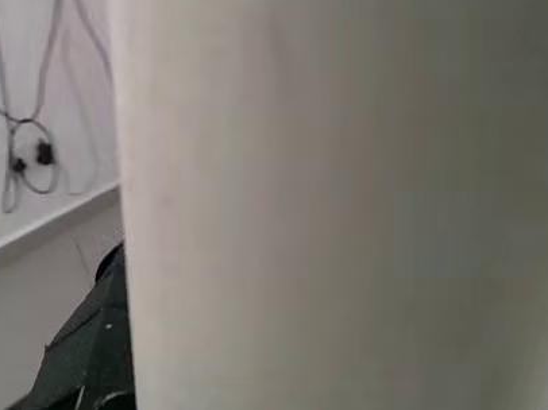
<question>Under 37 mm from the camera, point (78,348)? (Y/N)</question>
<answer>N.</answer>
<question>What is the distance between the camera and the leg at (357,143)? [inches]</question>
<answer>1.8 in.</answer>
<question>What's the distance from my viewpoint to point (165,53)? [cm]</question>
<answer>4.8 cm.</answer>
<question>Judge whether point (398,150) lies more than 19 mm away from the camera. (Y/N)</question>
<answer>Y.</answer>
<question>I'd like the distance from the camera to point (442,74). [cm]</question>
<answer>4.4 cm.</answer>
